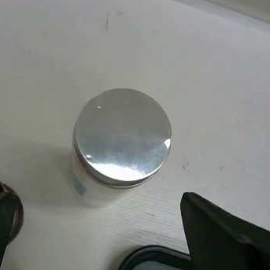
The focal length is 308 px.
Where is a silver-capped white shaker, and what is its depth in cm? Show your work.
Pixel: (121, 141)
Opposite edges: (89, 101), (140, 184)
Size in the image = √((140 - 89)² + (184 - 101)²) = 97 px
Physical size ≈ 5.6 cm
Distance from the camera = focal length · physical size / size in the image = 308 · 5.6 / 97 = 17.8 cm
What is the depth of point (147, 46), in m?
0.37
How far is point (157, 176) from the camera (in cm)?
33.1
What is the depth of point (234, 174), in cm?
34.5
